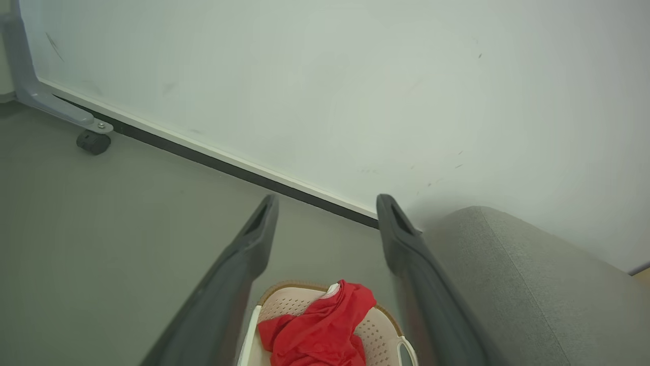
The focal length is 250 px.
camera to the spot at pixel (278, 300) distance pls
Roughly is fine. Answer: 0.46 m
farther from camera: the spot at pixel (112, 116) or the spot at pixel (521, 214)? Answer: The spot at pixel (521, 214)
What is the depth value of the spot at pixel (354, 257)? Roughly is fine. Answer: 0.75 m
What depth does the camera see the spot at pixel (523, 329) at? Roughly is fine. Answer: 0.44 m
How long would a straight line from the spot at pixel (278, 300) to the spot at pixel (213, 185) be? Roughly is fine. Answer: 0.39 m
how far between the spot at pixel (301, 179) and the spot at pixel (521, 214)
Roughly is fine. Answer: 0.76 m
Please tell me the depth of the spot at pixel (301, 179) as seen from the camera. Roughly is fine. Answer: 0.75 m
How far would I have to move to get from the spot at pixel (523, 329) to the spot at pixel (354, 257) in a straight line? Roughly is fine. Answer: 0.42 m
